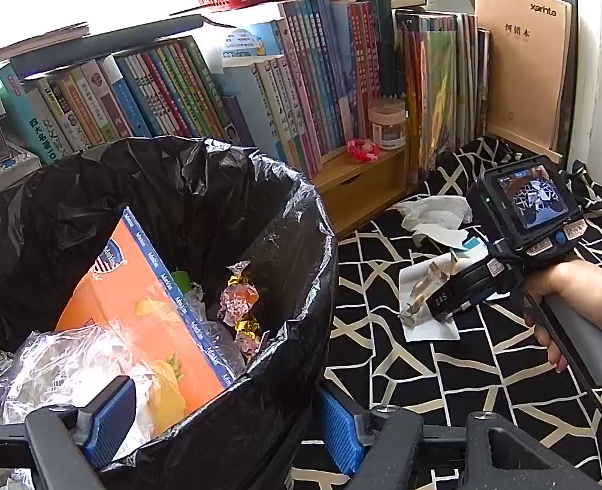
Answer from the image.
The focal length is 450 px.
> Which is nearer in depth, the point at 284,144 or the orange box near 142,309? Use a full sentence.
Between the orange box near 142,309 and the point at 284,144, the nearer to the camera turns out to be the orange box near 142,309.
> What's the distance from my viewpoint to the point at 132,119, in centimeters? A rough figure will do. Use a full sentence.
The point at 132,119 lies at roughly 42 cm from the camera.
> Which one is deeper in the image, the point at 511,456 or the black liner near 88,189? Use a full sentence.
Between the point at 511,456 and the black liner near 88,189, the one that lies farther from the camera is the black liner near 88,189.
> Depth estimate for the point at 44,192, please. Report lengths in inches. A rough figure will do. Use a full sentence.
The point at 44,192 appears at a camera distance of 11 in.
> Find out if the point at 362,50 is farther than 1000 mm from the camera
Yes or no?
no
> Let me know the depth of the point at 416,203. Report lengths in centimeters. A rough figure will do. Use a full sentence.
The camera is separated from the point at 416,203 by 60 cm.
